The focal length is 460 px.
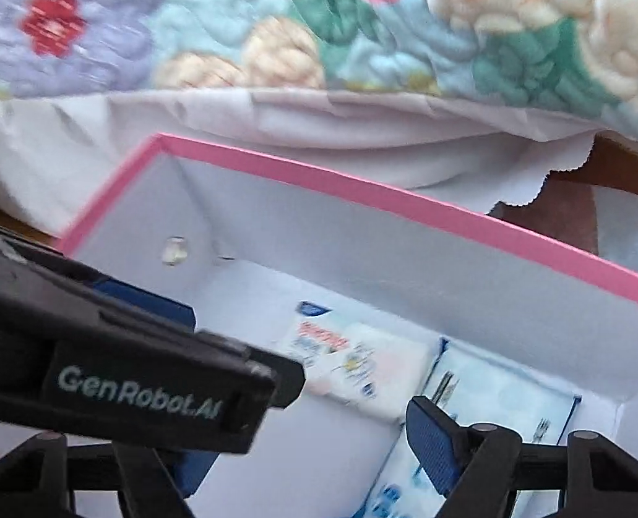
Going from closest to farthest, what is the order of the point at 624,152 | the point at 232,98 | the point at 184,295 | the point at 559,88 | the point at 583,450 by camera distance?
1. the point at 583,450
2. the point at 559,88
3. the point at 624,152
4. the point at 232,98
5. the point at 184,295

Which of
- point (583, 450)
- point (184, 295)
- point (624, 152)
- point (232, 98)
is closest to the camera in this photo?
point (583, 450)

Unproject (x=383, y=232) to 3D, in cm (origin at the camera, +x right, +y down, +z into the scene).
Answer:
(2.8, -1.2, 19.9)

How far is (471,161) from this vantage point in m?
0.256

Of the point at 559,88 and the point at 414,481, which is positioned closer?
the point at 559,88

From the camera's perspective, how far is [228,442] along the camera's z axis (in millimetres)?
86

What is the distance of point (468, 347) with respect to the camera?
9.34 inches

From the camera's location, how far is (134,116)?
26.6 centimetres

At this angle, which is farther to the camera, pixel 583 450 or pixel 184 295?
pixel 184 295

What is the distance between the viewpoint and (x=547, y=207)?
243 mm

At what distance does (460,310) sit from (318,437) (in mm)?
95

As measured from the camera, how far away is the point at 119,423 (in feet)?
0.226

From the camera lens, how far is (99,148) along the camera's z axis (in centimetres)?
28.3

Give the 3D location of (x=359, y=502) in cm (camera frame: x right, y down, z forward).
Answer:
(1.9, 11.5, 19.6)

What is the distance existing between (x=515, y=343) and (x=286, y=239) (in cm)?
13.1

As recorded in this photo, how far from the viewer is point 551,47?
132 millimetres

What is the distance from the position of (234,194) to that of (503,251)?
137mm

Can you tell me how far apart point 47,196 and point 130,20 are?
0.538 feet

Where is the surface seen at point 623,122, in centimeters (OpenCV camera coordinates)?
(11.5, -5.5, 14.2)

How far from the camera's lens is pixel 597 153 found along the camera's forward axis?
0.196m

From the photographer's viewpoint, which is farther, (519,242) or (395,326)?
(395,326)

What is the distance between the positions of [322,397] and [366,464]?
4.1 cm

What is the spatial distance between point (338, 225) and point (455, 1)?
11.2cm
